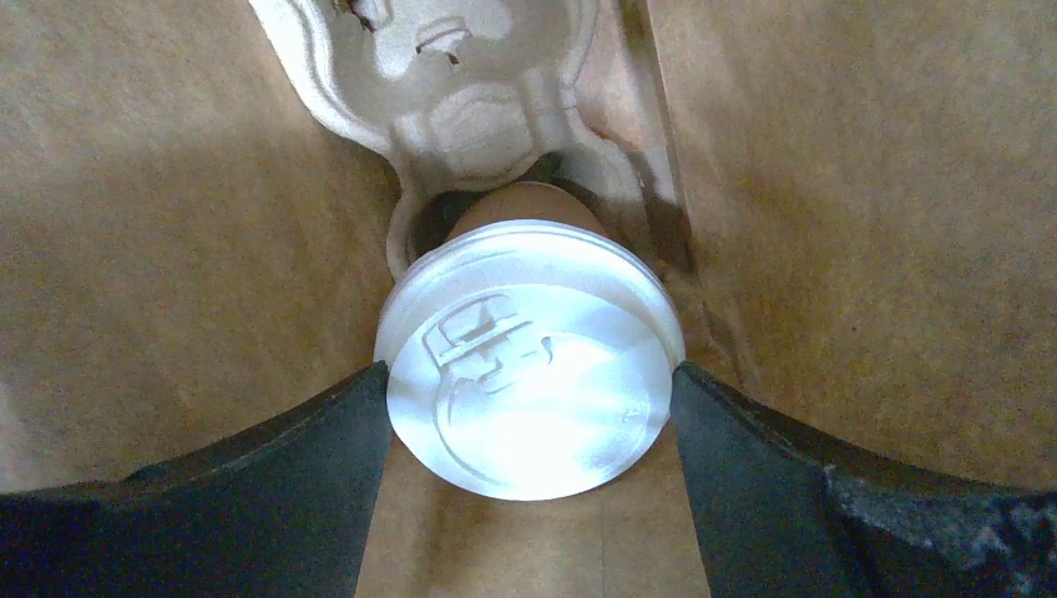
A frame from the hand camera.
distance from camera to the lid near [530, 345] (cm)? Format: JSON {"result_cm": 13.1}
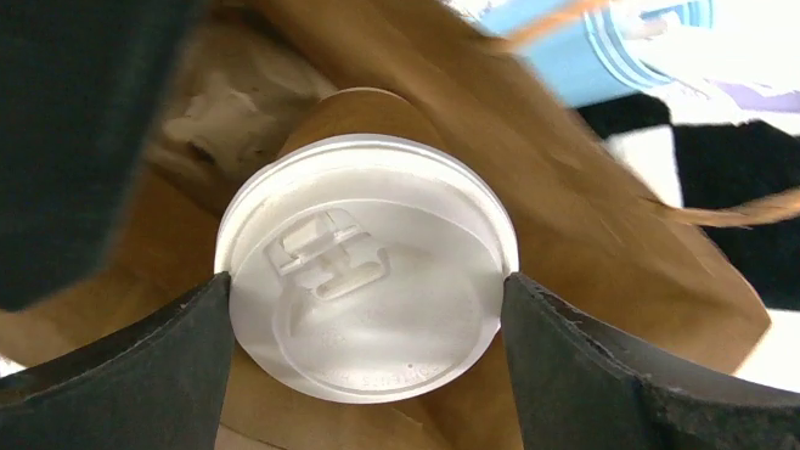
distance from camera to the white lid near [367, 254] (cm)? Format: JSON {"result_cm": 13.3}
